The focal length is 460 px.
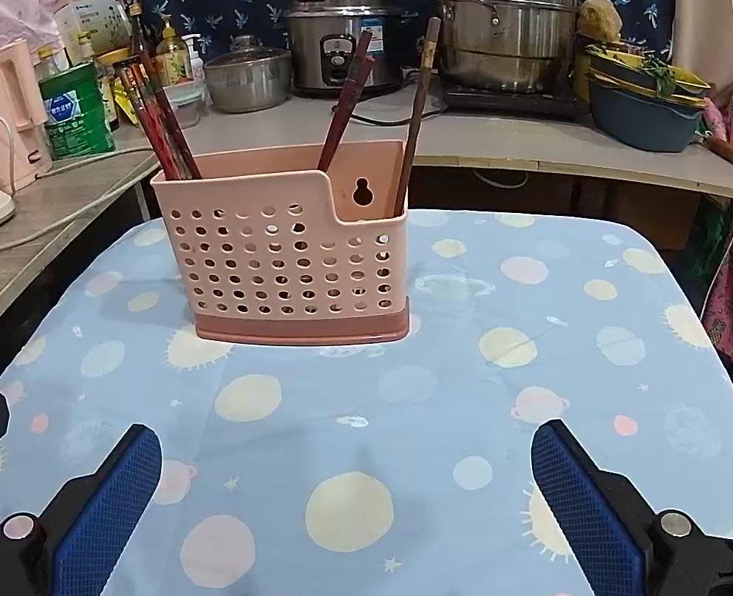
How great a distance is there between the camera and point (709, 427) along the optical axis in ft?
0.87

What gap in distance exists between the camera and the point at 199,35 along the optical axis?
3.376ft

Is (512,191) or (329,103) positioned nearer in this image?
(512,191)

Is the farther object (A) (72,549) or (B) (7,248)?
(B) (7,248)

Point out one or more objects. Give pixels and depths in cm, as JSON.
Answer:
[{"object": "pink perforated caddy", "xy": [292, 263], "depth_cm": 32.8}, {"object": "single dark stick", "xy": [417, 115], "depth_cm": 30.7}, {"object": "tabletop", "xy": [602, 322], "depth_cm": 36.5}, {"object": "red chopsticks", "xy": [159, 123], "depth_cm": 31.8}]

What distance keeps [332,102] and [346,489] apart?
0.79 m

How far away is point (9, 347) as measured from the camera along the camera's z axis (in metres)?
0.40

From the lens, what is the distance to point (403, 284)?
349 mm

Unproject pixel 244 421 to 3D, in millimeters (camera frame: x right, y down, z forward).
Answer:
(-85, 87, 308)

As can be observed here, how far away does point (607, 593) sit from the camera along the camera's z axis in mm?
65

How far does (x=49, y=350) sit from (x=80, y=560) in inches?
15.90

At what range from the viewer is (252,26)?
3.457ft

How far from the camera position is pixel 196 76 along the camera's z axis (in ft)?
3.28

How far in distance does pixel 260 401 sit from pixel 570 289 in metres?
0.30

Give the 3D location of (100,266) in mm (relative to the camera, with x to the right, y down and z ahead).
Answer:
(-323, -39, 489)

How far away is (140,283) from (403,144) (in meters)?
0.32

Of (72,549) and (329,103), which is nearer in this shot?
(72,549)

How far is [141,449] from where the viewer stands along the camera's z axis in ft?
0.32
